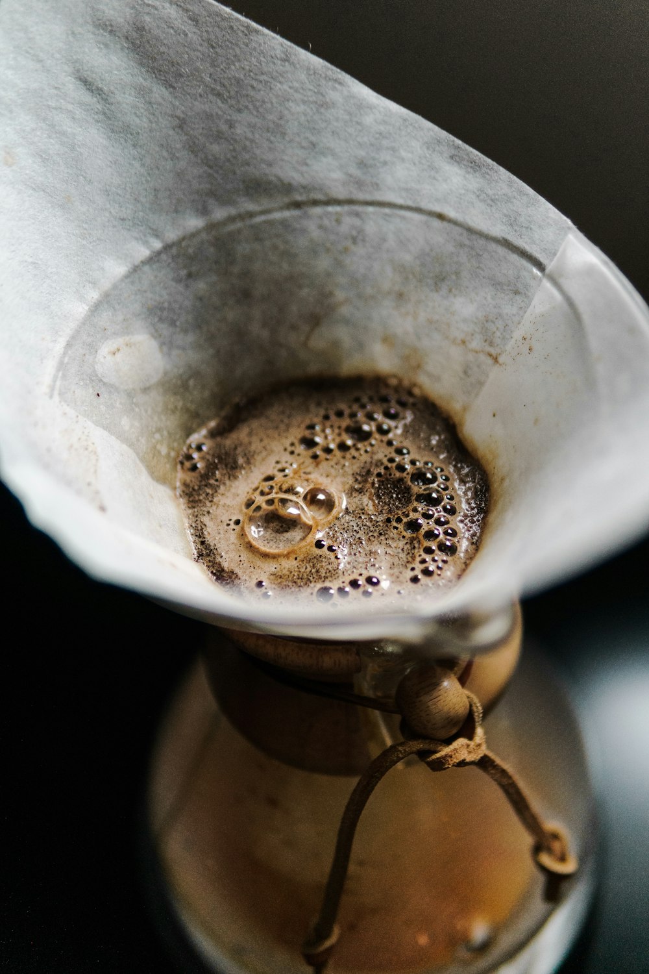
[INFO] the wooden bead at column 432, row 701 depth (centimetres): 30.1
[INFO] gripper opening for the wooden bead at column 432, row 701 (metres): 0.019
